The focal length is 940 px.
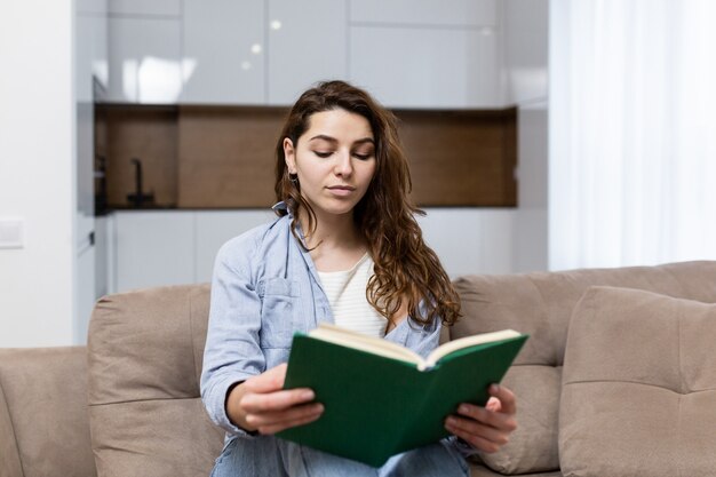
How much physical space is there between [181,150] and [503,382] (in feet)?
13.0

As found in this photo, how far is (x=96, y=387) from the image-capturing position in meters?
2.03

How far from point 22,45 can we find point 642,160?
2.37 m

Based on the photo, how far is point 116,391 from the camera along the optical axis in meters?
2.03

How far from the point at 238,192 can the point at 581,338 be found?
403cm

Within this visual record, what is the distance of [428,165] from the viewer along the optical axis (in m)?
6.19

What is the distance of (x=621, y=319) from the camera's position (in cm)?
217

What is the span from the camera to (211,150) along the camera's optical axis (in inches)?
233

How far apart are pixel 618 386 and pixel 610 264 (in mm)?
2045

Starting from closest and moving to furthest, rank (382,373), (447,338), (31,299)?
1. (382,373)
2. (447,338)
3. (31,299)

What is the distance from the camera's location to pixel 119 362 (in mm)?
2051

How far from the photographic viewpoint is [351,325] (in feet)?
6.17

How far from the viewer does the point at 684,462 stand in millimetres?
1965

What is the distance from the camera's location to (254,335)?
1.78 metres

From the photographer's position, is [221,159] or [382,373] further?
[221,159]

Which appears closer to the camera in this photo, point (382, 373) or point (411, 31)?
point (382, 373)

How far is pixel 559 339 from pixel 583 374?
186 millimetres

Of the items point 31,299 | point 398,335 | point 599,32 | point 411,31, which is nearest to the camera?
point 398,335

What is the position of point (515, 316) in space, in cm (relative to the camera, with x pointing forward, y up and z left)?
(232, -19, -39)

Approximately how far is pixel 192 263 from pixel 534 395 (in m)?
3.42

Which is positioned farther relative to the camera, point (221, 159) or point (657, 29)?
point (221, 159)

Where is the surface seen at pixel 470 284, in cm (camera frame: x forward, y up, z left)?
(236, -11, -28)

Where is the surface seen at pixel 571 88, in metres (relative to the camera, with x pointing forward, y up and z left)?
(4.55, 0.72, -1.03)
